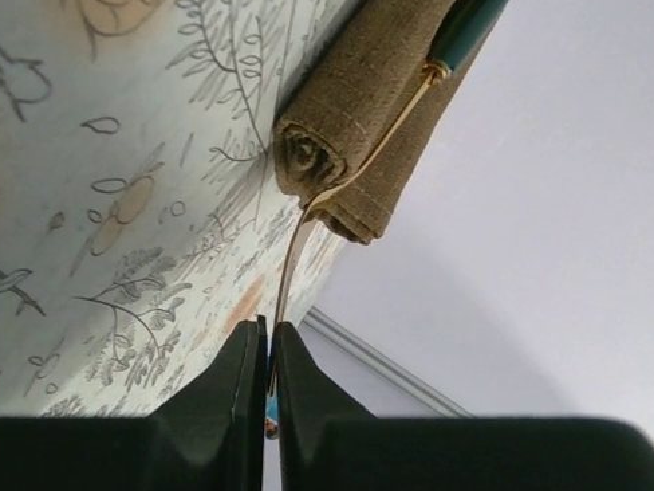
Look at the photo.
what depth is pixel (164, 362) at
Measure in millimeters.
196
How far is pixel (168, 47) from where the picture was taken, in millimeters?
78
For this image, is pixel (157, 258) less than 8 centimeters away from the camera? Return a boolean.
false
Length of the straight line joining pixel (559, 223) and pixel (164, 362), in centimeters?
55.5
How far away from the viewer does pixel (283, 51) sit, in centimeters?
12.1
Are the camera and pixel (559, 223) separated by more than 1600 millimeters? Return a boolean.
false
